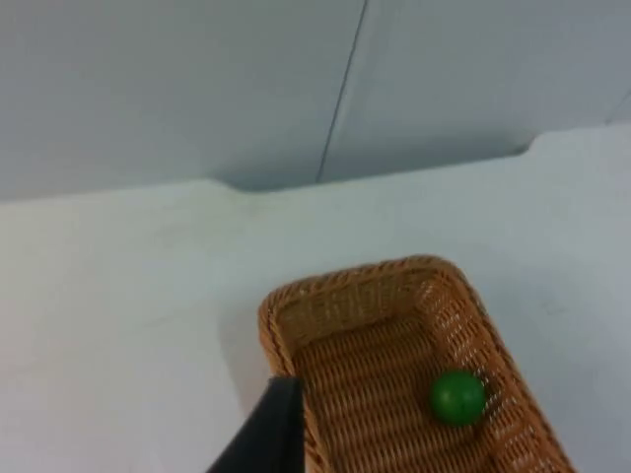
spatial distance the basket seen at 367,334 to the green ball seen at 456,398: 4 inches
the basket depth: 22 inches
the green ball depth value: 19 inches
